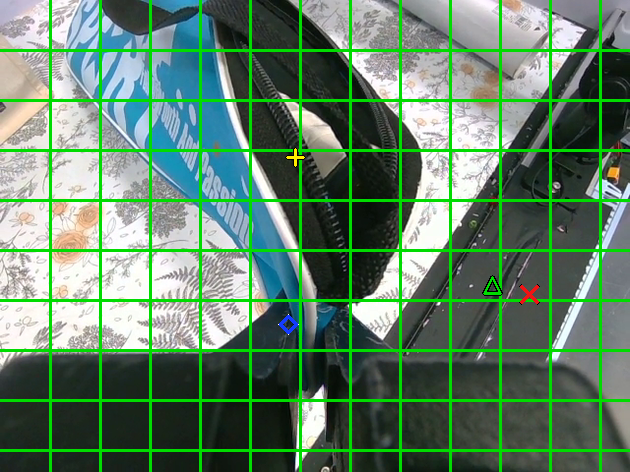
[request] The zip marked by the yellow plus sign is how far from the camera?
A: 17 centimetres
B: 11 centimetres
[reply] B: 11 centimetres
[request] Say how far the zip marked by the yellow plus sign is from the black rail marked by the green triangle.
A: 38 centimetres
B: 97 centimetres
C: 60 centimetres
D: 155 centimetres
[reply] A: 38 centimetres
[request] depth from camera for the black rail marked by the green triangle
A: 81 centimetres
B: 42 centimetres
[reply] B: 42 centimetres
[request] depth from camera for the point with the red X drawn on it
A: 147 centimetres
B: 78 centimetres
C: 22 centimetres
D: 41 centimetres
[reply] D: 41 centimetres
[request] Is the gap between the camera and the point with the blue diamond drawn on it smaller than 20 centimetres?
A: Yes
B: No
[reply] A: Yes
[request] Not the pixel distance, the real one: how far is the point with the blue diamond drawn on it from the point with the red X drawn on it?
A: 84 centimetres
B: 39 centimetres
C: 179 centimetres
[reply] B: 39 centimetres
